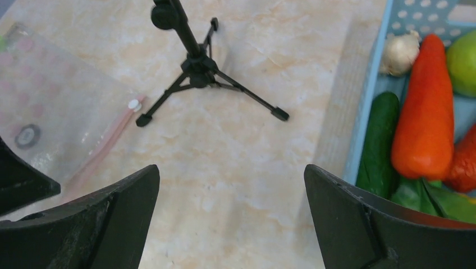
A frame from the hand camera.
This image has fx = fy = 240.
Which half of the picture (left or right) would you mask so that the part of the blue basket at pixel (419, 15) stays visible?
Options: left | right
left
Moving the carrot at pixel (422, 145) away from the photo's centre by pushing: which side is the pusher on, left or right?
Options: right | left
left
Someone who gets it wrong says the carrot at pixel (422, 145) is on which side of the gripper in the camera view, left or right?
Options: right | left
left
